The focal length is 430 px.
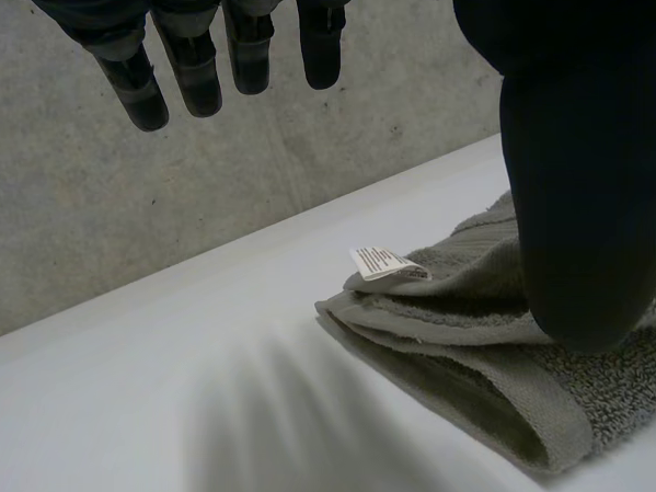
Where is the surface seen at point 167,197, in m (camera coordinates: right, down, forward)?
(-0.241, -0.072, 0.650)

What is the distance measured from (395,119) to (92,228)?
0.518m

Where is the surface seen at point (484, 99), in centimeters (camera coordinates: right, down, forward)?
(30.0, -28.1, 81.6)

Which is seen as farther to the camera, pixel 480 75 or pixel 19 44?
pixel 480 75

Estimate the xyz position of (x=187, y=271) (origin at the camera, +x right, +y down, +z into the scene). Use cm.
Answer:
(-19.7, 3.6, 61.0)

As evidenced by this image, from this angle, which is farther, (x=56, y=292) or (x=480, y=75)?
(x=480, y=75)

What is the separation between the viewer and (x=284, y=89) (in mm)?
683

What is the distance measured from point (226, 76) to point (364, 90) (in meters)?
0.230

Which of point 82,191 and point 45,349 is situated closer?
point 45,349

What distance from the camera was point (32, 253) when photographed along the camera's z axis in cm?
60.1

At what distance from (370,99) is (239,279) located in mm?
415

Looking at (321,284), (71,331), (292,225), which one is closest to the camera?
(321,284)

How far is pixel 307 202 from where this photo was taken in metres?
0.728

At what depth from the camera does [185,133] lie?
0.643m

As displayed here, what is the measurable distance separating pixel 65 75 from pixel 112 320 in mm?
338

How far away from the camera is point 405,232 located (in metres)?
0.463

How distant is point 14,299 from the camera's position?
604 millimetres

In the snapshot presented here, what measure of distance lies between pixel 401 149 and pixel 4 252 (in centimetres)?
62.8

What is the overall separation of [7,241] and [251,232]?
0.332 m

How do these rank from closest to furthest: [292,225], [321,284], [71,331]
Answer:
[321,284], [71,331], [292,225]

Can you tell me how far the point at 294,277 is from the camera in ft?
1.470

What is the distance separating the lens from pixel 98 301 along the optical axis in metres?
0.607

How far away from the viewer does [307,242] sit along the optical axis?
21.58 inches
